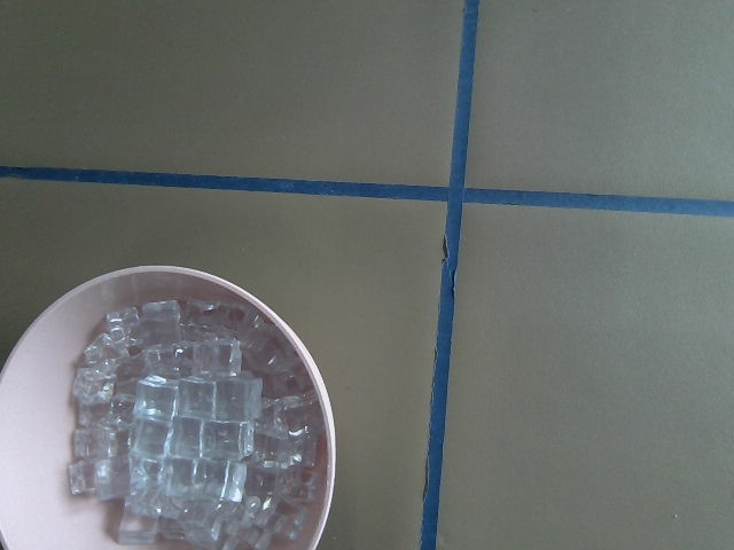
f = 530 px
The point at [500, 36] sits 15 inches from the camera.
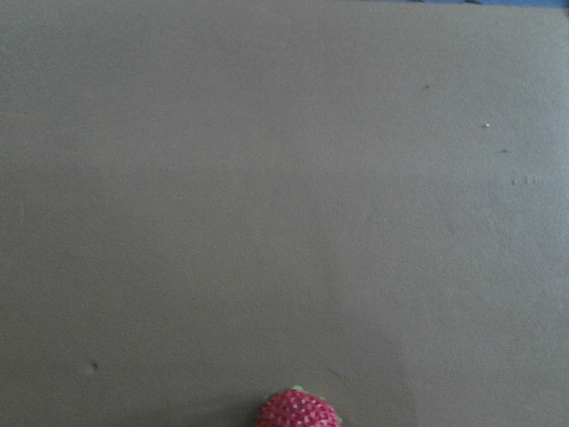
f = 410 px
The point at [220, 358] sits 6 inches from the camera.
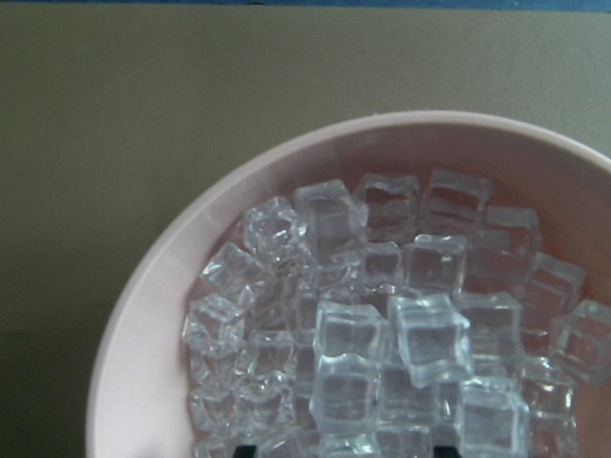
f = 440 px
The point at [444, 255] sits 7 inches from the camera.
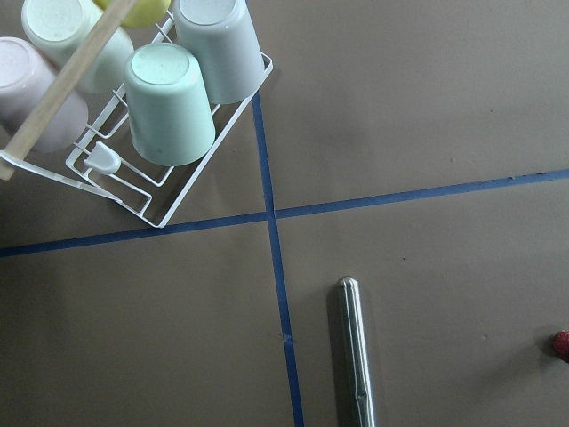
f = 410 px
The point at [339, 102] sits 18 inches from the camera.
